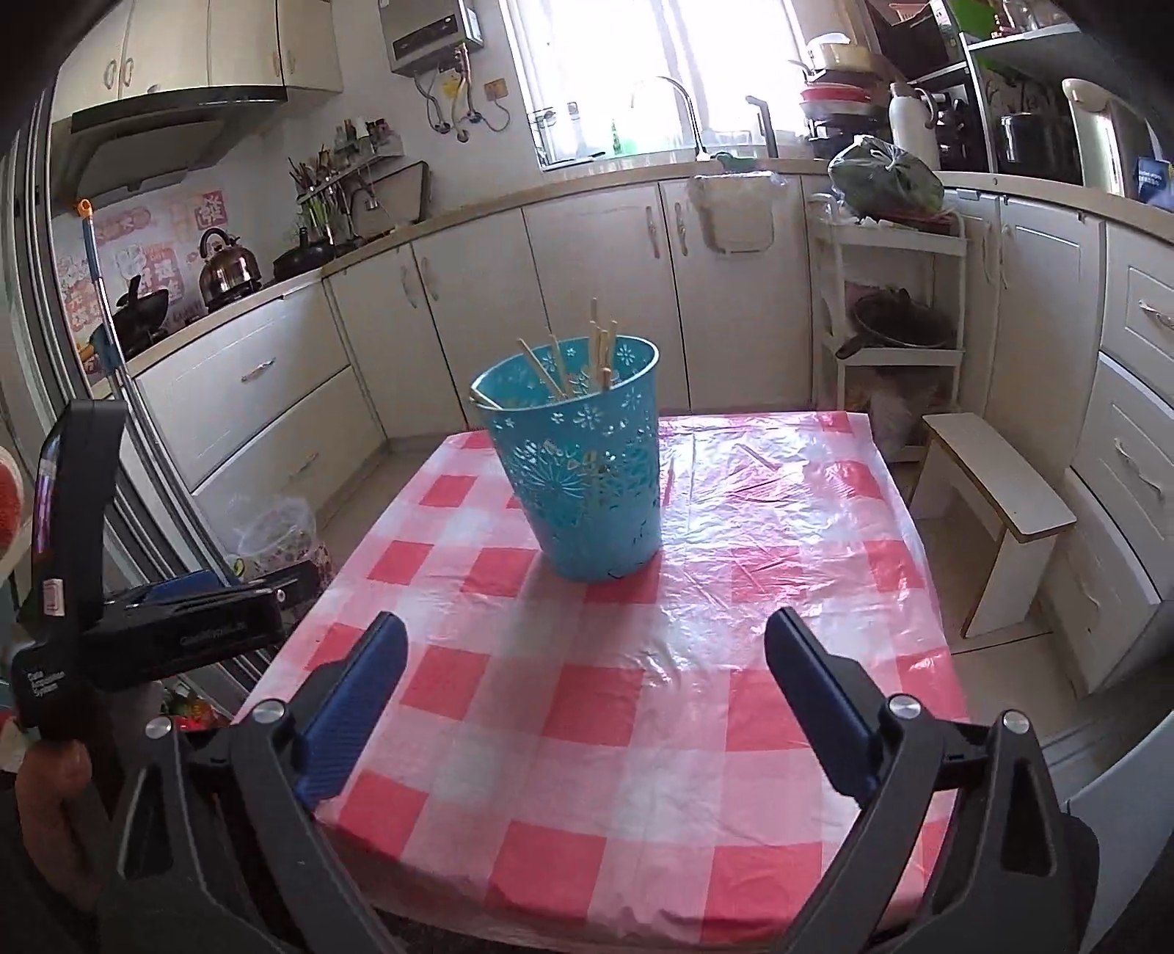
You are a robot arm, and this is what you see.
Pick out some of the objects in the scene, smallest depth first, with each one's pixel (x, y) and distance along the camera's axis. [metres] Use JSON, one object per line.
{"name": "blue plastic basket", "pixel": [582, 470], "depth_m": 0.277}
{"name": "green plastic bag", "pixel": [875, 177], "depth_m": 0.607}
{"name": "white storage rack", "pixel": [945, 282], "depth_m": 0.787}
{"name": "beige towel", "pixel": [735, 211], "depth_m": 0.836}
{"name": "black frying pan", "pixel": [890, 318], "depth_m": 0.875}

